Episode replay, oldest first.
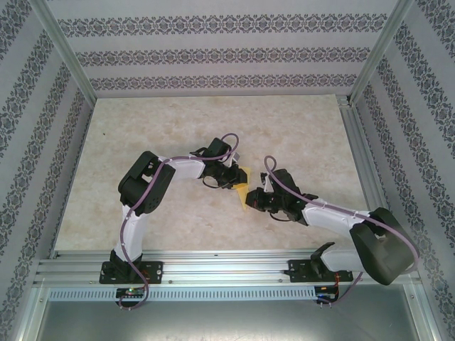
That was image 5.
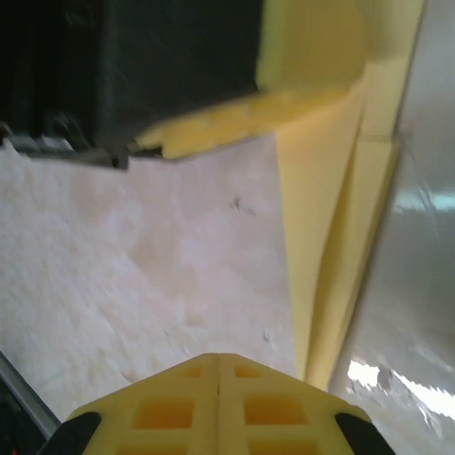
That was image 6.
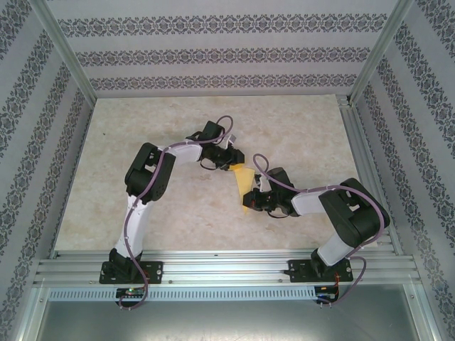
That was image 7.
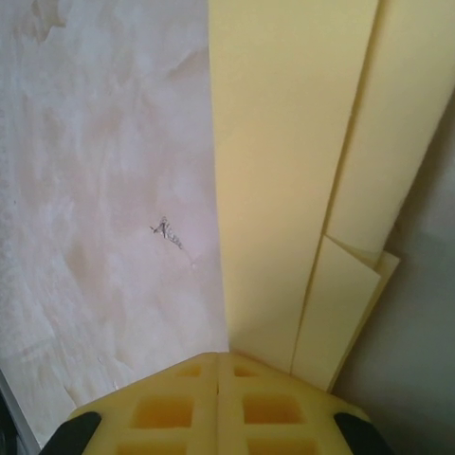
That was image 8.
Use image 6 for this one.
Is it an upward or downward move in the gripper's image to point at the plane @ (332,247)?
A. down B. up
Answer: B
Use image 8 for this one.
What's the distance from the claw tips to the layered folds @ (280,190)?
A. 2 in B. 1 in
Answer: A
